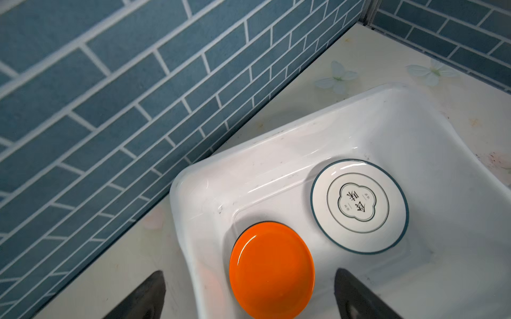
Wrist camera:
Tell me the sideways offset of the orange plate @ (272, 264) relative to the end effector.
Answer:
4.8cm right
so is the white motif plate @ (359, 205) left of the tool tip or what
Answer:
no
The white motif plate @ (359, 205): how far in front of the fingers, along the direction the hand points?
Answer:
24.2cm
Still short of the orange plate @ (272, 264) after the jaws advance 28cm straight ahead?
Answer:
no
